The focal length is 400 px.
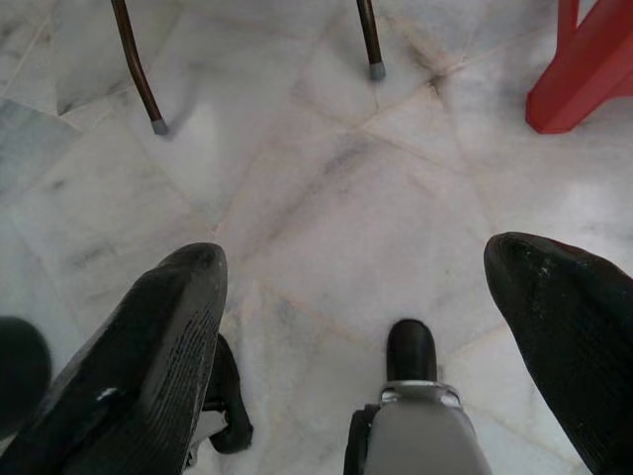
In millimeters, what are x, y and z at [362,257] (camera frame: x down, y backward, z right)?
(29, -630, 78)

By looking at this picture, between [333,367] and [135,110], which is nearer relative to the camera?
[333,367]

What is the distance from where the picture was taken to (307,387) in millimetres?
625

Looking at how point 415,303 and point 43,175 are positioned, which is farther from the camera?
point 43,175

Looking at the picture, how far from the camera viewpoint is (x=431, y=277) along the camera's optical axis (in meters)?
0.603

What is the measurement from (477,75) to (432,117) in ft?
0.313

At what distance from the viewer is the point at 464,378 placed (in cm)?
57.7

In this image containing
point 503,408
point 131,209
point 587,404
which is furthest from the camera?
point 131,209

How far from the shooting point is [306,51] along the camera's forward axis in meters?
0.700

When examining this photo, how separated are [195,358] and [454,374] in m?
0.582

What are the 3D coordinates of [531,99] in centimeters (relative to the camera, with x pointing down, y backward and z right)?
(-20.9, -58.4, 32.5)

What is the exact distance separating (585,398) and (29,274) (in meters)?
0.947

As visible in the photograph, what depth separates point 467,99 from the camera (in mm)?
622

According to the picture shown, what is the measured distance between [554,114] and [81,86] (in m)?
0.873

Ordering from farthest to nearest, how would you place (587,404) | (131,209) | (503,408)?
(131,209), (503,408), (587,404)

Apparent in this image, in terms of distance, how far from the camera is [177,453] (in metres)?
0.068

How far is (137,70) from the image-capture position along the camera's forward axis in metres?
0.681

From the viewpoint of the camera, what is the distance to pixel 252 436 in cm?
63.5

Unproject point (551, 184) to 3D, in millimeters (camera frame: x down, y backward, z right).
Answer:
(-82, -579, 351)

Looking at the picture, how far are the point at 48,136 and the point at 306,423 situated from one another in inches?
30.20

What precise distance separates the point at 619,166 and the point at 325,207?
43.1 centimetres

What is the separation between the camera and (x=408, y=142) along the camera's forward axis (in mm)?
635

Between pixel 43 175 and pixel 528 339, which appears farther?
pixel 43 175
